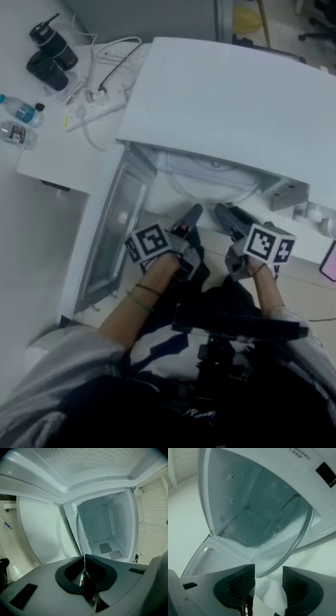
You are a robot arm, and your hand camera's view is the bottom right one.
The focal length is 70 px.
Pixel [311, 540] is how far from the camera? 86mm
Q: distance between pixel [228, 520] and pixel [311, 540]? 333mm
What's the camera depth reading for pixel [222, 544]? 296mm
